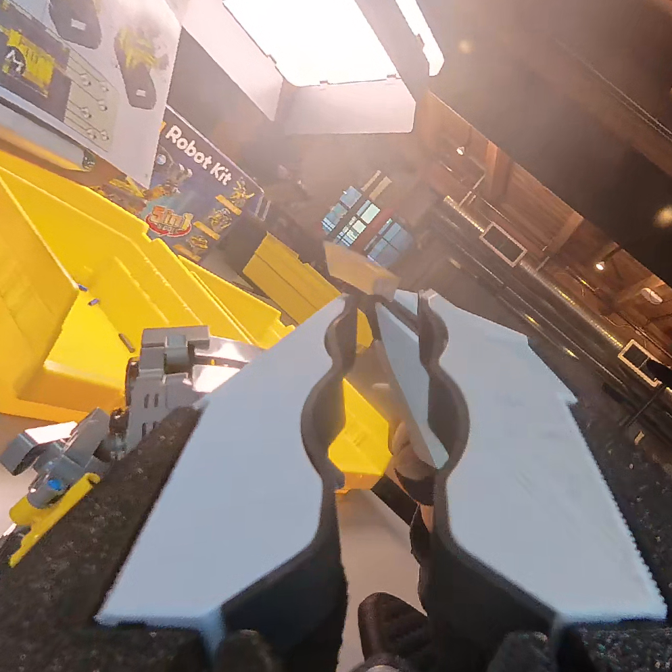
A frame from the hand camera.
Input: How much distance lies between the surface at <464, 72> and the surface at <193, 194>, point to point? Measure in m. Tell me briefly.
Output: Straight line: 4.07 m.
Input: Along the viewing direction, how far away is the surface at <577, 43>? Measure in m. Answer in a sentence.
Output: The depth is 3.69 m.
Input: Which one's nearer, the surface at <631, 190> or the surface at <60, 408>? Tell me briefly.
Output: The surface at <60, 408>, it seems.
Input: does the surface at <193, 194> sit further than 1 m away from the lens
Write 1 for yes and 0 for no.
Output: 0
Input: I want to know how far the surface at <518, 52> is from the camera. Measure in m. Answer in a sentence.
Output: It's about 3.87 m away.
